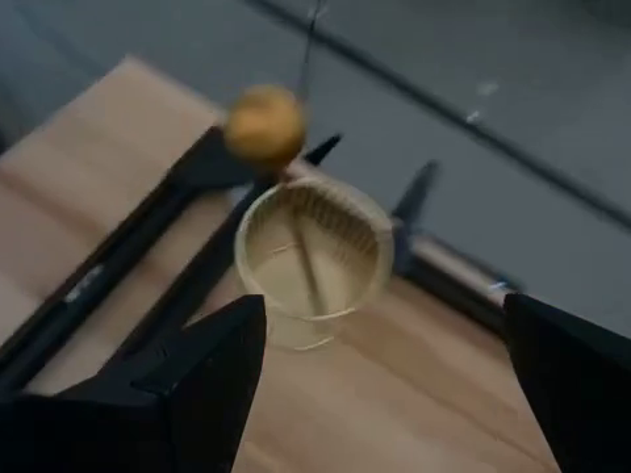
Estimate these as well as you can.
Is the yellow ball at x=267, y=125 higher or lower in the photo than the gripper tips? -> higher
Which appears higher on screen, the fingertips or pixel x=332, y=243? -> pixel x=332, y=243
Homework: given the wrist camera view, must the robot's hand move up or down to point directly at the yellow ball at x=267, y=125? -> up
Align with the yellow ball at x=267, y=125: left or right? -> left
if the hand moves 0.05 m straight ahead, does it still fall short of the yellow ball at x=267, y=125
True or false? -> true
